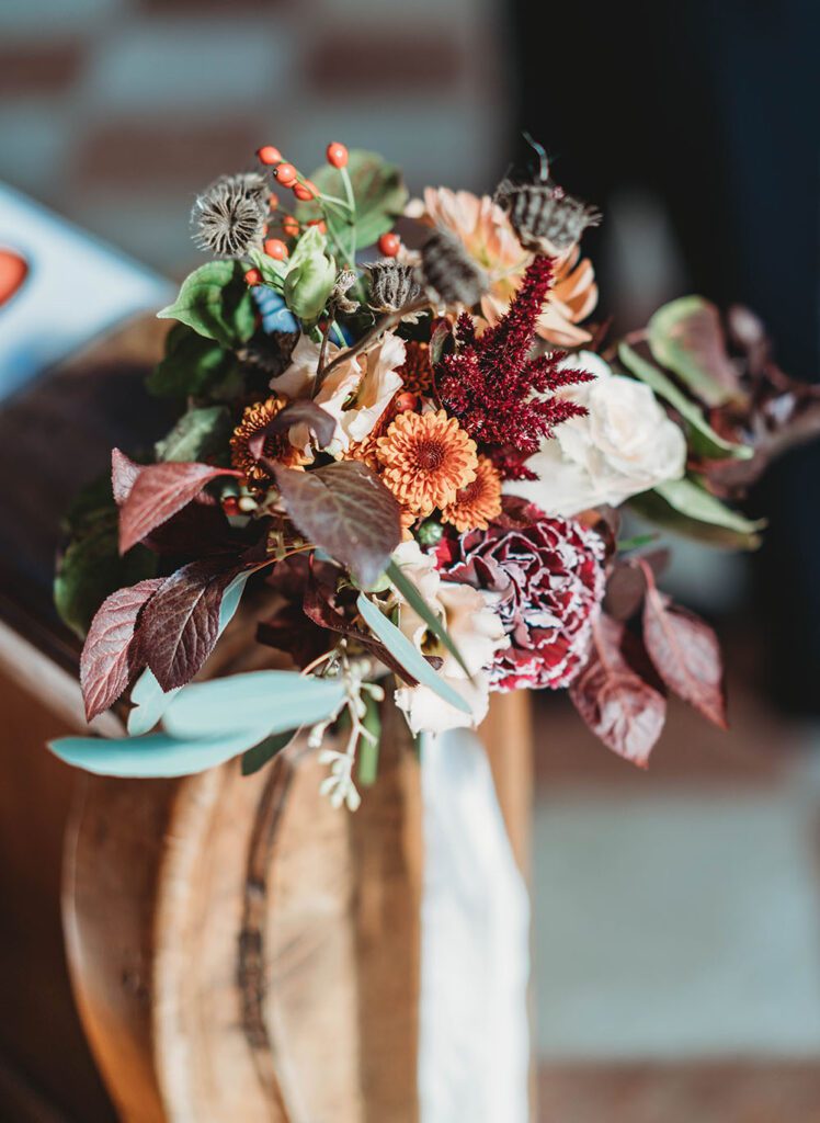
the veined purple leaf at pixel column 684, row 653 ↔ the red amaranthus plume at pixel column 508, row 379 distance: 16.1 cm
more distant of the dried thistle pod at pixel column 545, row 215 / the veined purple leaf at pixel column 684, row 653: The veined purple leaf
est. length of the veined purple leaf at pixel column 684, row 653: 7.0 cm
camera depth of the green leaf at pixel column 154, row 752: 58.1 cm
